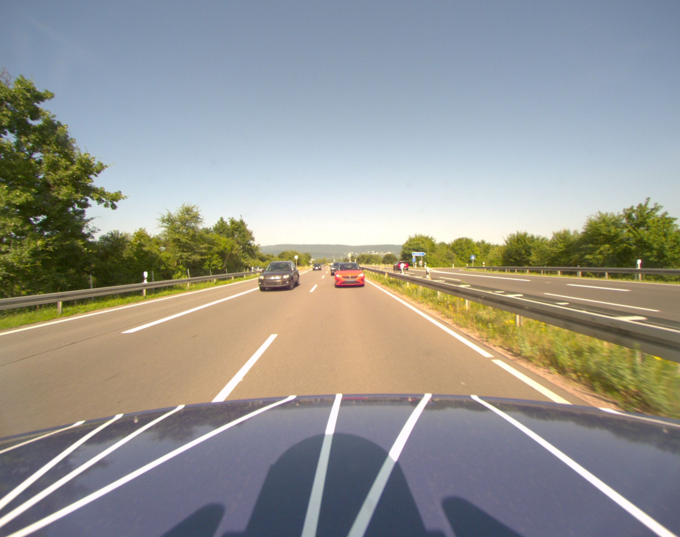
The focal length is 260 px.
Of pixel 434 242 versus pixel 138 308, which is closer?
pixel 138 308

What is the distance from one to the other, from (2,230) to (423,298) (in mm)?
14523

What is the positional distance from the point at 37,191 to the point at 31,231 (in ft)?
5.04

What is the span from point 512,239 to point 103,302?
44572mm

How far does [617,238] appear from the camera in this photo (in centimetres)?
2143

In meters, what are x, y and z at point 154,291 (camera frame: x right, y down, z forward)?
(-11.28, 1.39, 15.92)

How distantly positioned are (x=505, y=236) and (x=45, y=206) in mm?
45393

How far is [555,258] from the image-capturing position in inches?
1048

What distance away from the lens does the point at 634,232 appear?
63.4 feet

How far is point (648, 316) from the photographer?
24.8ft

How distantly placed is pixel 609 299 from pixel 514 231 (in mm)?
31418

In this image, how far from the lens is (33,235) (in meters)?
9.95

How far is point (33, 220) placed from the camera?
10.3 metres

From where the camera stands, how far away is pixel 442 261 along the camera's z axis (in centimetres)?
7290

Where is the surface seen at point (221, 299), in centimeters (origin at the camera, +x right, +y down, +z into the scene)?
(-569, 149, 1261)

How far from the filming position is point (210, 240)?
25.8 meters

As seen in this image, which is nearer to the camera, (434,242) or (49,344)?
(49,344)

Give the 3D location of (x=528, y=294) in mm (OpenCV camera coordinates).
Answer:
(8594, 1173, 12072)

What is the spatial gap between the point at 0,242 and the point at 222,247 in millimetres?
17783

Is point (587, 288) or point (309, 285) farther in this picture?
point (309, 285)

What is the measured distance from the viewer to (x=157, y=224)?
811 inches

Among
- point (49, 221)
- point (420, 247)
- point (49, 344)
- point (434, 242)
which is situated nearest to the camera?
point (49, 344)

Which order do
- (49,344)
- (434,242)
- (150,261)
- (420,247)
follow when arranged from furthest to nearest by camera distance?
(434,242)
(420,247)
(150,261)
(49,344)
